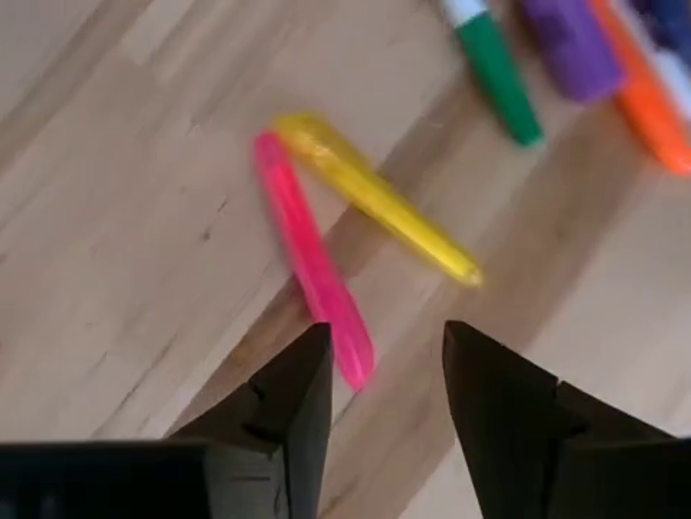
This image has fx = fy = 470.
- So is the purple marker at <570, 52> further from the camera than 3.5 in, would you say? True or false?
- True.
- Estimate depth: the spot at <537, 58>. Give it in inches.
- Depth: 6.6 in.
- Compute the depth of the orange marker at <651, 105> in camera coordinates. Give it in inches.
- About 6.6 in.
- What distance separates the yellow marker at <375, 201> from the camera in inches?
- The yellow marker at <375, 201> sits about 6.1 in away.
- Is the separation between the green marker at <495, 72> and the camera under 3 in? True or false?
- False.
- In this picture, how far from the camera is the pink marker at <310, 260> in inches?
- The depth is 6.0 in.
